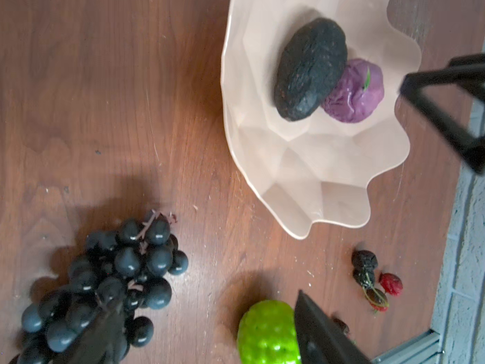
| the fruit bowl @ (x=310, y=163) sideways distance from gripper (millimetres) | right 110 |
| the dark avocado @ (x=312, y=63) vertical alignment error from the gripper's centerline, hand camera (millimetres) | up 74 |
| sideways offset of the dark avocado @ (x=312, y=63) from fingertips (millimetres) | right 93 |
| vertical end effector jog to the bumpy green fruit @ (x=268, y=348) in wrist frame (millimetres) | down 151 |
| the bumpy green fruit @ (x=268, y=348) left/right of gripper | right |
